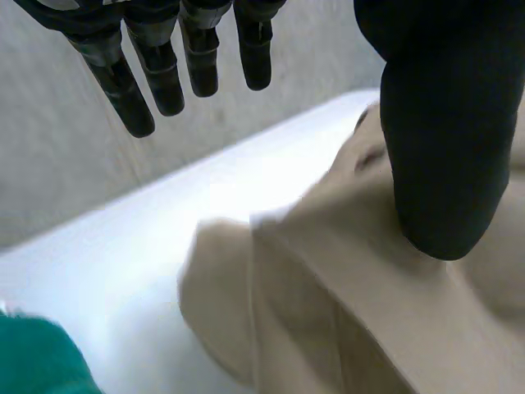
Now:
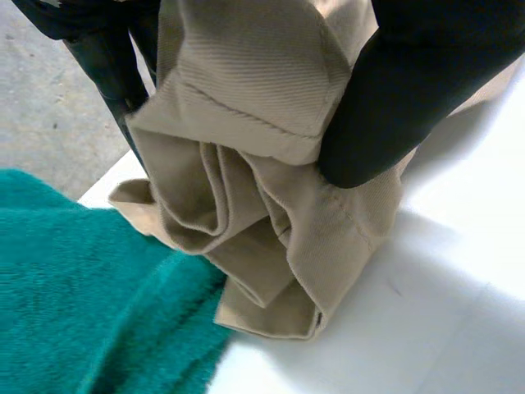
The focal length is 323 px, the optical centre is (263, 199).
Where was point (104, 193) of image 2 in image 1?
[19, 263]
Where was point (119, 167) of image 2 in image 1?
[45, 239]
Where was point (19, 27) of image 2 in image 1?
[3, 103]
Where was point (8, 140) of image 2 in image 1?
out of view
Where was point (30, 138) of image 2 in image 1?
out of view
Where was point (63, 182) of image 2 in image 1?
out of view
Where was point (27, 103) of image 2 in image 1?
out of view
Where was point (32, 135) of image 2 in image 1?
out of view
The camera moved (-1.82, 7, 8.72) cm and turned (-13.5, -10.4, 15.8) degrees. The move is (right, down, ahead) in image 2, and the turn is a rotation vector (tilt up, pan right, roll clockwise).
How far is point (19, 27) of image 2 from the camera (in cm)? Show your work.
Same point in image 1: (3, 103)
Lens distortion: small
Without the rotation = (3, 103) rotated by (13.5, 10.4, -15.8) degrees = (49, 98)
Disparity in y = 98 - 27 = 71 px
Pixels from centre = 98 - 199 = -101 px
Depth = (focal length * move down - pixels from centre * move ahead) / disparity = (323 * 7 - (-101) * 8.72) / 71 = (2261 - (-880.72)) / 71 = 3141.72 / 71 = 44.2 cm
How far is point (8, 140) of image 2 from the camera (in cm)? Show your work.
Same point in image 1: out of view, so can't triangulate
Depth by eye: about 46.1 cm
